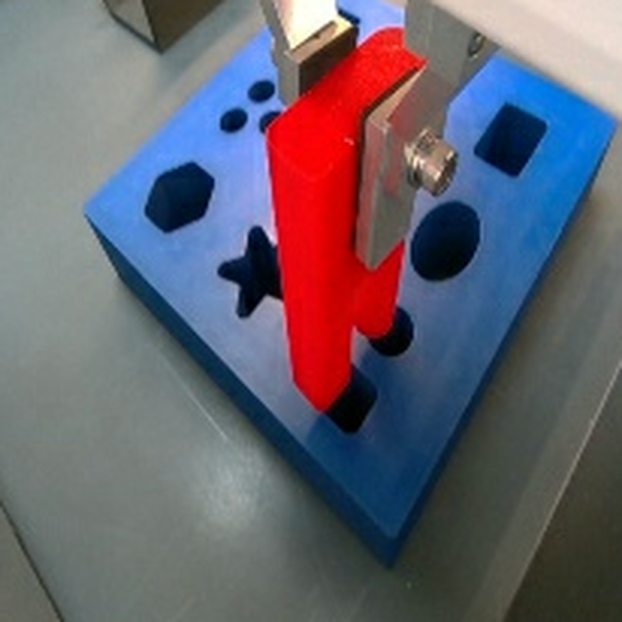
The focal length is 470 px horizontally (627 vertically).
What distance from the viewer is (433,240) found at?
271 mm

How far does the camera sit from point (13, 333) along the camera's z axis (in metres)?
0.313

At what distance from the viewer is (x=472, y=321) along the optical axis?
22.5cm

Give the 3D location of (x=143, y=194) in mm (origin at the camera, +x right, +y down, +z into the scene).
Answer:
(-100, -52, 282)

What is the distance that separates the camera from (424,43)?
0.099 meters

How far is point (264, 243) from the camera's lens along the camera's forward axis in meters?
0.268

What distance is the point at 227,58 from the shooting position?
0.415 meters

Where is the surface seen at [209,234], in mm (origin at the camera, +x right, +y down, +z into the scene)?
(-56, -32, 264)

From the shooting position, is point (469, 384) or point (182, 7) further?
point (182, 7)

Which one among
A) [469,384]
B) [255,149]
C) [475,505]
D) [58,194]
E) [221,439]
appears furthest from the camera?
[58,194]

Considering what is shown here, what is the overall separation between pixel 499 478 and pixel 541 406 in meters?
0.041

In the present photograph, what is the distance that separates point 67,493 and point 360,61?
0.238m

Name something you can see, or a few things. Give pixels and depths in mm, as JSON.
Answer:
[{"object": "board", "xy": [200, 291], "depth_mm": 248}]

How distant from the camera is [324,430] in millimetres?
210

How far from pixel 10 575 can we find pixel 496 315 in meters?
0.255

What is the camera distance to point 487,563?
0.743 ft

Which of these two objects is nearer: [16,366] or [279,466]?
[279,466]

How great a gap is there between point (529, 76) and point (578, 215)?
7.6cm
